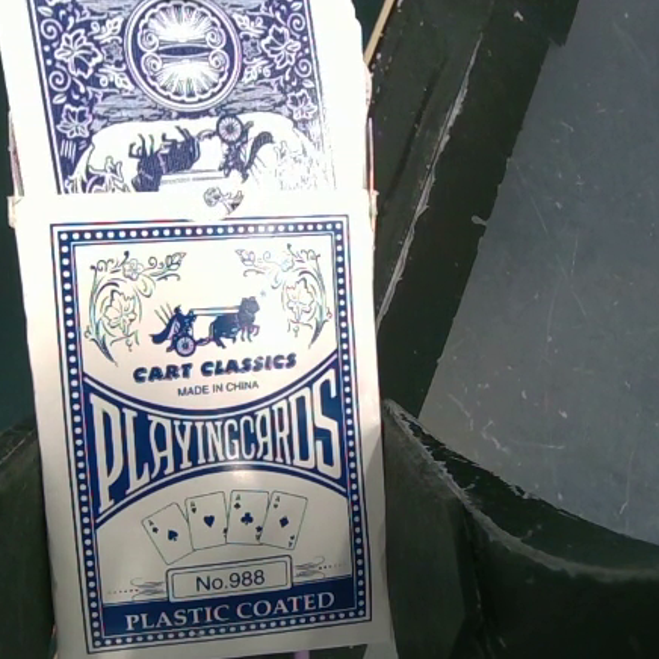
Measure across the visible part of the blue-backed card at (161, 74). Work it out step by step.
Physical size ≈ 6.4 cm
Edges: (6, 74), (360, 74)
Size in the image = 360 − 6 = 354 px
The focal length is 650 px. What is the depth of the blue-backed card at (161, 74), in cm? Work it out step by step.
Depth = focal length × physical size ÷ size in the image = 650 × 6.4 ÷ 354 = 11.8 cm
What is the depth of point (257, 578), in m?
0.119
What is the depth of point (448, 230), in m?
0.417
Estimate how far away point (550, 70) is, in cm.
44.9
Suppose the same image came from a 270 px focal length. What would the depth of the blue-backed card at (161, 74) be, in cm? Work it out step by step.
Depth = focal length × physical size ÷ size in the image = 270 × 6.4 ÷ 354 = 4.9 cm
